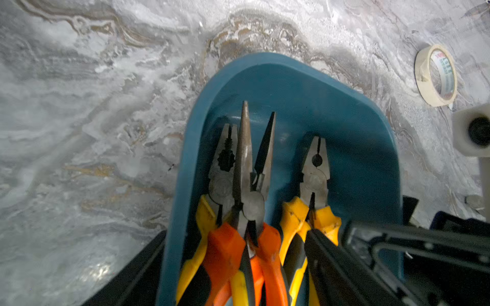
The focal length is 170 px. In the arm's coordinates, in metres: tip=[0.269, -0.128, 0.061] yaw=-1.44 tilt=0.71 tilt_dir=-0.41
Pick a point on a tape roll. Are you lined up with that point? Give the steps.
Tape roll: at (436, 53)
Going straight down, the gripper lands at: (241, 241)
Gap right in the image ≈ 0.373 m
Gap up in the image ≈ 0.216 m
Image right, in the arm's axes = (cos(yaw), sin(yaw)) = (cos(-1.44), sin(-1.44)) = (0.130, -0.991)
Image up, in the arm's axes = (-sin(yaw), cos(yaw)) = (0.991, 0.130)
Move = gap right × image right + gap up × image up = 0.373 × (0.130, -0.991) + 0.216 × (0.991, 0.130) = (0.263, -0.342) m
New position = tip + move = (0.269, -0.128) + (0.263, -0.342) = (0.532, -0.470) m
Distance to move = √(0.263² + (-0.342)²) = 0.431 m
Lined up (within 0.02 m)? 0.431 ≥ 0.02, so no
